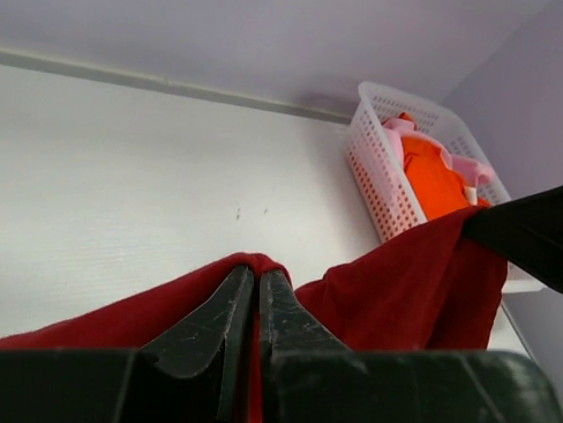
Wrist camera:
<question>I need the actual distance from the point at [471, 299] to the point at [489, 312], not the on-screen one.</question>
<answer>0.6 in</answer>
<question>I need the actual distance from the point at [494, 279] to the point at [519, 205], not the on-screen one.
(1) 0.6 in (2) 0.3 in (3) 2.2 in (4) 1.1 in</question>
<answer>3</answer>
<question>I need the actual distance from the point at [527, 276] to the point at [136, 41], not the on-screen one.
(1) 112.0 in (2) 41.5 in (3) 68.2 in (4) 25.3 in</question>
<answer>4</answer>
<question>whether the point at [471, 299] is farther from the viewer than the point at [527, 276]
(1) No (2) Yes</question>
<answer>1</answer>
